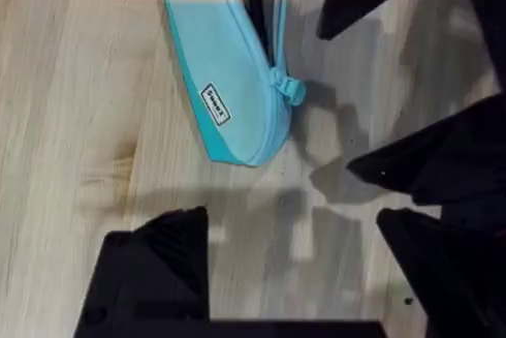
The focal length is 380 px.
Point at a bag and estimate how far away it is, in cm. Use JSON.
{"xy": [243, 90], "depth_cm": 28.0}
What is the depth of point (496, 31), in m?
0.15
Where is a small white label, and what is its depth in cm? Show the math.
Position in the image: (217, 109)
Endpoints: (205, 88), (224, 122)
Span in pixels = √((224 − 205)² + (122 − 88)²) = 39 px
Physical span ≈ 3.3 cm
Depth = focal length × physical span ÷ span in pixels = 380 × 3.3 ÷ 39 = 32.2 cm
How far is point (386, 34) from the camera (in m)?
0.36
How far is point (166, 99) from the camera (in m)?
0.35
